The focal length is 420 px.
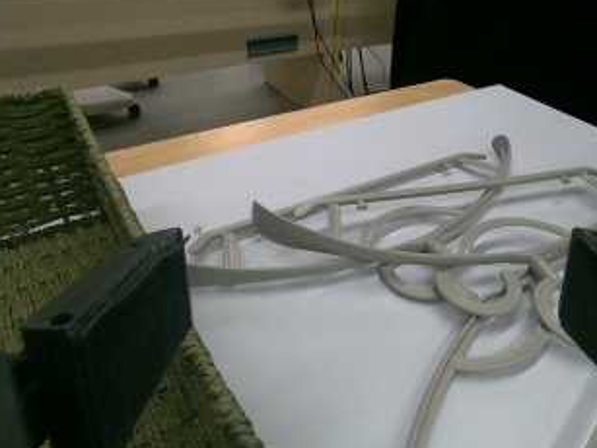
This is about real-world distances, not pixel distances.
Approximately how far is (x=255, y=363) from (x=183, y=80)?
2.08 metres

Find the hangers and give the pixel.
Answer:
(461,252)

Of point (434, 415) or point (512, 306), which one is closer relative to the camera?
point (434, 415)

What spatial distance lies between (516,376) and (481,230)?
149 mm

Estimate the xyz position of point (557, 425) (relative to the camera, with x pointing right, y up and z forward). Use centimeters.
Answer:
(15.3, -11.9, 23.7)

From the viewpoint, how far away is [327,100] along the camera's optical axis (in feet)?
5.72

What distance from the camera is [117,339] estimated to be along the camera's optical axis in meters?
0.07

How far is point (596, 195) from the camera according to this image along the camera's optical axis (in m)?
0.43

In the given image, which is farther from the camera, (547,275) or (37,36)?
(37,36)

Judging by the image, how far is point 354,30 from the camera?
1650mm

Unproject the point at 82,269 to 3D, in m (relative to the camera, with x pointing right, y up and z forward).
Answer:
(-0.159, -0.034, 0.322)

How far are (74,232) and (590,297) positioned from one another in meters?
0.36

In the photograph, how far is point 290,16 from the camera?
1499 mm

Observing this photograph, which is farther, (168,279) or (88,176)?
(88,176)

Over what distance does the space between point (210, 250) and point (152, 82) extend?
6.426ft

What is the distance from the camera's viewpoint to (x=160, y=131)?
1710 mm

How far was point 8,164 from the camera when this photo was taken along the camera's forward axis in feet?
1.04

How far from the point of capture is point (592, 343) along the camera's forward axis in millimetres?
80
